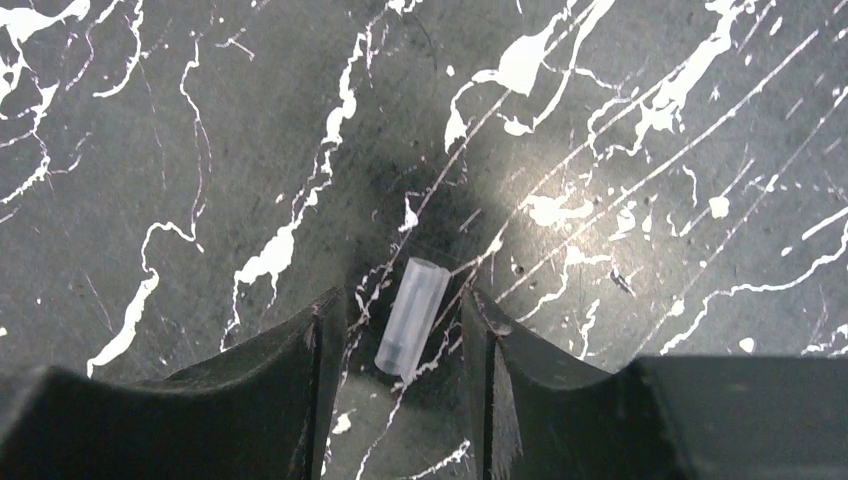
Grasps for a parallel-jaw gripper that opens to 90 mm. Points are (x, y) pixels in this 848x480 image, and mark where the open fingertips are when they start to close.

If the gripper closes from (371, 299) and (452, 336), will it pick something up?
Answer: Yes

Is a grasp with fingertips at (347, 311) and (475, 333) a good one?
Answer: Yes

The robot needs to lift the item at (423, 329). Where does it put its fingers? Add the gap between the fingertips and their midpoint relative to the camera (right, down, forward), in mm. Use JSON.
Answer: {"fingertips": [[362, 302], [461, 337]], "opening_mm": 37, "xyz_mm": [-5, 27, 154]}

